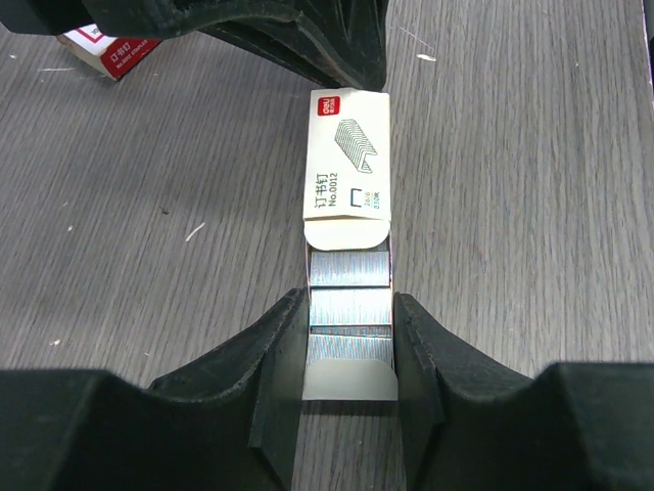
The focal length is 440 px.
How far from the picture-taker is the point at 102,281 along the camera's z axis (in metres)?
0.17

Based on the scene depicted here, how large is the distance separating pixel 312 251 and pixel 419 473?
0.08m

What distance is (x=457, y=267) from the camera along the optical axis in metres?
0.16

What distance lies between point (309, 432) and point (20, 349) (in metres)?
0.11

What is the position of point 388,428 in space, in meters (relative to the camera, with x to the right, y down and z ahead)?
(0.020, 0.058, 0.139)

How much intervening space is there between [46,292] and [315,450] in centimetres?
11.5

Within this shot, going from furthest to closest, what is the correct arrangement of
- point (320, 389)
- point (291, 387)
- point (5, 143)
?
1. point (5, 143)
2. point (320, 389)
3. point (291, 387)

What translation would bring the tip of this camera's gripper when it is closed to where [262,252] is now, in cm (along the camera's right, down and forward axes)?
(-3.2, -1.6, 1.7)

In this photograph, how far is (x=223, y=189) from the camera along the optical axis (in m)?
0.18

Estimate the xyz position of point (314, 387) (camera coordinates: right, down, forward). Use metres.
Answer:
(-0.004, 0.043, 0.133)

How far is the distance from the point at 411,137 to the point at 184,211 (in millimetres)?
95

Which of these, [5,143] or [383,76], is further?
[5,143]

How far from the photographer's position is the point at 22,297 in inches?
6.70

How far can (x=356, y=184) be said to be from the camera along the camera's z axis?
0.494 feet

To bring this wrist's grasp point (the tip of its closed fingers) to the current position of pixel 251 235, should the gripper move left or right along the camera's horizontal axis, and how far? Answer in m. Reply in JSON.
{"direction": "left", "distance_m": 0.036}

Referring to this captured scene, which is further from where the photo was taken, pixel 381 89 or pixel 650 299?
pixel 381 89

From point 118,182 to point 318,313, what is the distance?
0.10 metres

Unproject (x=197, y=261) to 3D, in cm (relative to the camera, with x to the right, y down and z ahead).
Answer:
(-4.8, 0.6, 16.8)

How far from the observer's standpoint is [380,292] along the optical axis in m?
0.14

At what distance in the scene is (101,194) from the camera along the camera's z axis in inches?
7.23

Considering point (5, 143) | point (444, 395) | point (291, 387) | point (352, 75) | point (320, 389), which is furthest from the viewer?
point (5, 143)

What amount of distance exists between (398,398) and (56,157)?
171 mm

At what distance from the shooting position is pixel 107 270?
0.17 metres

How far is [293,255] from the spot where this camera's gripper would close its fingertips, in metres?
0.03

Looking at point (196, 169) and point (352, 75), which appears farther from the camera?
point (196, 169)

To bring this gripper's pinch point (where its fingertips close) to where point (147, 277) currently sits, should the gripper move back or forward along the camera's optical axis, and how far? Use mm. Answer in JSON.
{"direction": "forward", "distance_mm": 19}

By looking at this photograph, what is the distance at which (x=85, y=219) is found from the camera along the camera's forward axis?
18.0 centimetres
